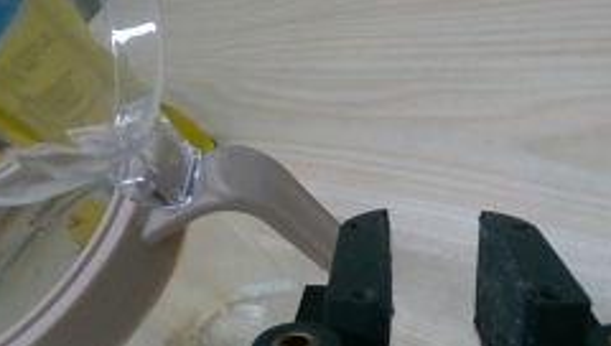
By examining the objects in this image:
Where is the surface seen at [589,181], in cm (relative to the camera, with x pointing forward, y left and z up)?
(17.7, -9.7, -0.3)

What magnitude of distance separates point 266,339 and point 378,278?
0.02m

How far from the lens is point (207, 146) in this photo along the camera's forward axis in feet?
1.05

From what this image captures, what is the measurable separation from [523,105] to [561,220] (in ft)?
0.20

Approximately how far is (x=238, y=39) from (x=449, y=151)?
215 mm

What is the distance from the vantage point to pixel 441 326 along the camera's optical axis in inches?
6.81

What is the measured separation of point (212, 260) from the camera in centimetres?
25.6

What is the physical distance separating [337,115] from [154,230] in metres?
0.16

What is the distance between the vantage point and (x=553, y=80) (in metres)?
0.22

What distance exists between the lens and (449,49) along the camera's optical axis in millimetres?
266

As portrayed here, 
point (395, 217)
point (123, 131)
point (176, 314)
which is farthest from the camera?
point (176, 314)

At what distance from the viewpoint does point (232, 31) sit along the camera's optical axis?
0.40 meters

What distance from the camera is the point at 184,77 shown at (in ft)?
1.31

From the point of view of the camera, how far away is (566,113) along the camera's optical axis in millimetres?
202

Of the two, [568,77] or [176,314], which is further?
[176,314]

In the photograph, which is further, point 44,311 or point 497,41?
point 497,41

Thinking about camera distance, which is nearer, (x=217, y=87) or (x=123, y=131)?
(x=123, y=131)

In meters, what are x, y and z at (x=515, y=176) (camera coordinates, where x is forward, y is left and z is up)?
(0.196, -0.077, -0.001)

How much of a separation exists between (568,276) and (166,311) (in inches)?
8.10

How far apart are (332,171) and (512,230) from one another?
16.3cm

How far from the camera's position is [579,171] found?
0.18m

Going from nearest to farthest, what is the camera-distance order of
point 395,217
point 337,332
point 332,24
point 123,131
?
point 337,332
point 123,131
point 395,217
point 332,24

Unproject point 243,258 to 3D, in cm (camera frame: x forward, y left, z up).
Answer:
(24.6, 2.6, -3.8)
